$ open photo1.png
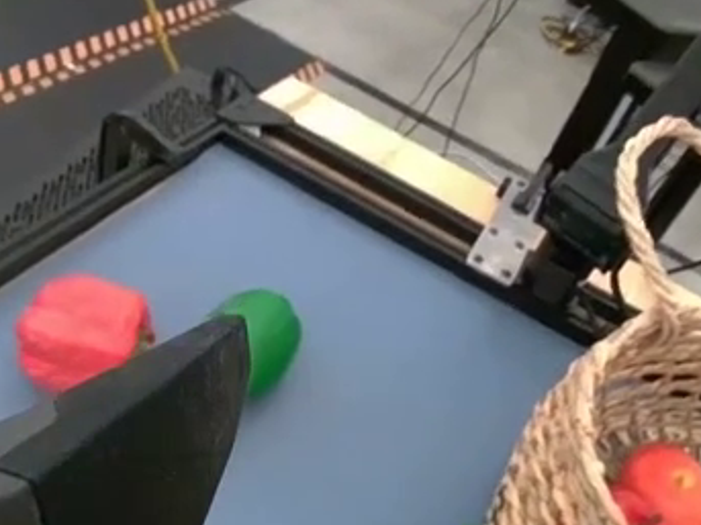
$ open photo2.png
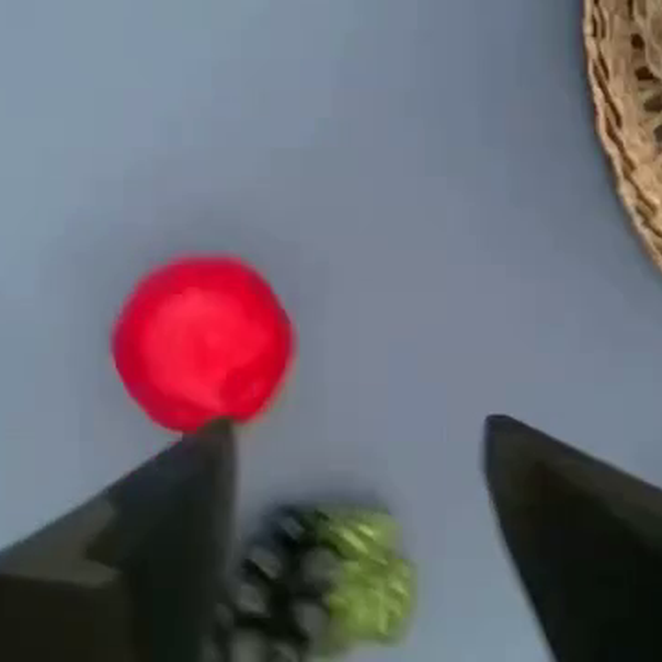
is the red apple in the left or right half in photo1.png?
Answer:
right
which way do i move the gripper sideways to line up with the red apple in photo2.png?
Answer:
left
